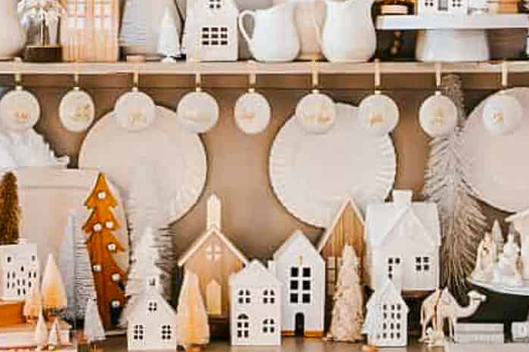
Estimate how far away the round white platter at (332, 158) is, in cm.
325.0
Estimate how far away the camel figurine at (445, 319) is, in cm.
305.7
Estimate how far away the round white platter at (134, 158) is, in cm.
324.2
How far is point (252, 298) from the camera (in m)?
3.05
